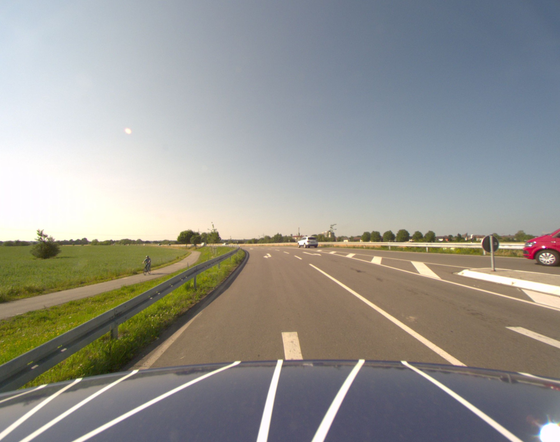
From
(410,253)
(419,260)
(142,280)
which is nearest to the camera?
(419,260)

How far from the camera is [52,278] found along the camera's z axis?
1784 centimetres

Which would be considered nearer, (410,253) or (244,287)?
(244,287)

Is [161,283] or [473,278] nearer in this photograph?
[473,278]

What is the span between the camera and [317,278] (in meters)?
9.44

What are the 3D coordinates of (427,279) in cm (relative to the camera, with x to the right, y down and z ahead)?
(535, 212, 852)

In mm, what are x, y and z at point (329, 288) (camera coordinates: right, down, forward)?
(1609, 2173, 7588)

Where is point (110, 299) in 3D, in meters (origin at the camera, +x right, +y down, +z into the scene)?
(-7.78, 3.60, 10.86)

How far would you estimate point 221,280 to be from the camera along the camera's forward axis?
31.1 ft

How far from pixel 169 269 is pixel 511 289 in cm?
2735

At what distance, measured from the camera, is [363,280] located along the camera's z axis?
8699 mm

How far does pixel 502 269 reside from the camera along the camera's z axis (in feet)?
33.2

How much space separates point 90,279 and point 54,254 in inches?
2071

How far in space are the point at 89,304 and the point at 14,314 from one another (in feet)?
6.85

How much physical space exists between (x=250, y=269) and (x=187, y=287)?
18.2 feet

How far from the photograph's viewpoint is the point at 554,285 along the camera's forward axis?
20.7ft

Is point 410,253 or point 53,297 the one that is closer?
point 53,297

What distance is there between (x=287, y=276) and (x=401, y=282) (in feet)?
14.3

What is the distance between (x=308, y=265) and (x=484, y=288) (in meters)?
7.93

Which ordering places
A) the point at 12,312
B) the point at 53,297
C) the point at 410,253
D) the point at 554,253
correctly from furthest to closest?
the point at 410,253, the point at 53,297, the point at 554,253, the point at 12,312

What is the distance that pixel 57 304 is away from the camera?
9851 millimetres

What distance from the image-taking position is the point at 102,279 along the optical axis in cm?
1814

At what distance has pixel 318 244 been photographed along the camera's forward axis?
32.0 m
